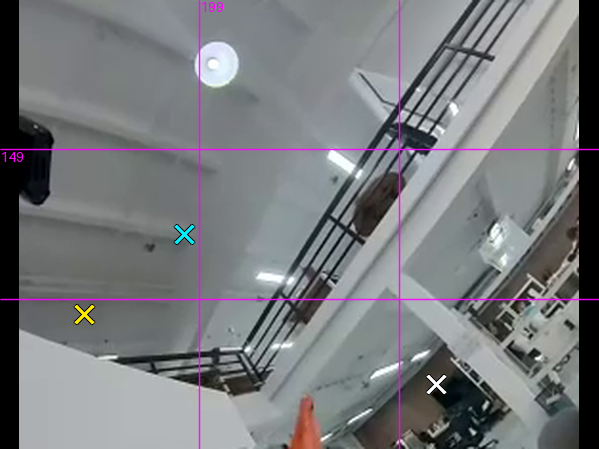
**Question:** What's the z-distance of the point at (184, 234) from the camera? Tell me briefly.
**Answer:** Somewhere near 5.20 meters.

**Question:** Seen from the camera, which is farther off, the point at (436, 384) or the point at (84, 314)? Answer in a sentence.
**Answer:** The point at (436, 384) sits farther back.

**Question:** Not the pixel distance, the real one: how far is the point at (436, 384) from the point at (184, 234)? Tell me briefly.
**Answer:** Estimated: 6.66 meters.

